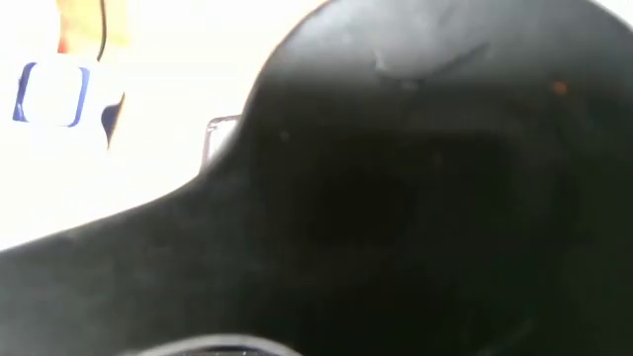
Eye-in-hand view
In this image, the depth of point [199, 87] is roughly 0.45 meters.
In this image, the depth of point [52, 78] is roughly 0.39 meters.
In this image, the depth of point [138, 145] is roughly 0.42 meters.
